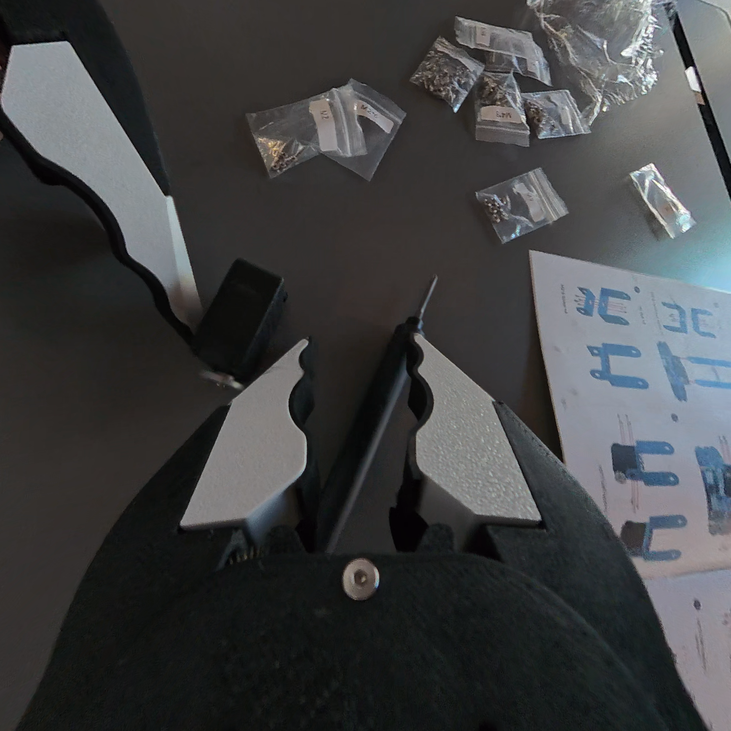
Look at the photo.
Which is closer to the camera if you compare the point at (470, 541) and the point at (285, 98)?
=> Should be the point at (470, 541).
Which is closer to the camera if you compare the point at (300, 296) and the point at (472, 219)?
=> Should be the point at (300, 296).
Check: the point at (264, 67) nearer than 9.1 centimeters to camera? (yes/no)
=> no
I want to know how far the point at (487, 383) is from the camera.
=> Maybe 18.2 centimeters.
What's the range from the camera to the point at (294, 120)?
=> It's 17.7 centimeters away.
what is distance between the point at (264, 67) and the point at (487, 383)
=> Approximately 23.2 centimeters.
